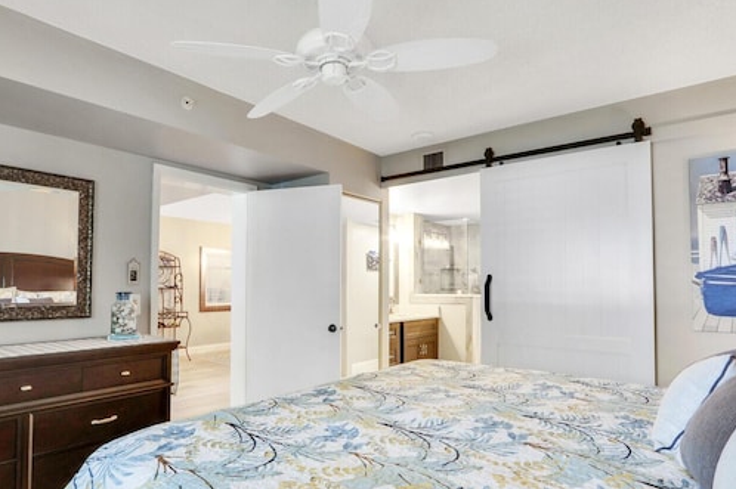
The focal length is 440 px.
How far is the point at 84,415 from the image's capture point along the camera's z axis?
215 centimetres

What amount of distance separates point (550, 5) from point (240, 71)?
1567 millimetres

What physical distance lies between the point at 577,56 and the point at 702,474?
83.4 inches

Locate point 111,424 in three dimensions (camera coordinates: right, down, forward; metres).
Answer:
(-1.41, 0.99, 2.27)

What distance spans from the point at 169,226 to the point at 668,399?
23.7 feet

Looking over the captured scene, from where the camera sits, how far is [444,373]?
2.34 meters

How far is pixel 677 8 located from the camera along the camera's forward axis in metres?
2.11

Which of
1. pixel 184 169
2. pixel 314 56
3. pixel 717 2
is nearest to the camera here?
pixel 314 56

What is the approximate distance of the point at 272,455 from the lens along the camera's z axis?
3.81ft

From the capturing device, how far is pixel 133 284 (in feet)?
9.48

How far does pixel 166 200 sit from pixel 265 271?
239cm

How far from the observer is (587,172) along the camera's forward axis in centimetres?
322

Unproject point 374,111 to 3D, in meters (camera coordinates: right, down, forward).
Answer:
(0.02, -0.64, 2.22)

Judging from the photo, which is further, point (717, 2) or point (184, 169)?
point (184, 169)

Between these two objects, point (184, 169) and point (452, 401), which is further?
point (184, 169)

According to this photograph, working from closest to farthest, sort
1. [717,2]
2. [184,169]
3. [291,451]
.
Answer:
[291,451] → [717,2] → [184,169]

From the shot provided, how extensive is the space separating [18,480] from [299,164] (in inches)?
101

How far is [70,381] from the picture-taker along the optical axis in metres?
2.11

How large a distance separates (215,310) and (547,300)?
6.11m

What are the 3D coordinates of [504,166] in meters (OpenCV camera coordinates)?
(1.03, -0.59, 3.55)

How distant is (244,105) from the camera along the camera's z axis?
2.95 meters

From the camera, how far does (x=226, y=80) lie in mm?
2617
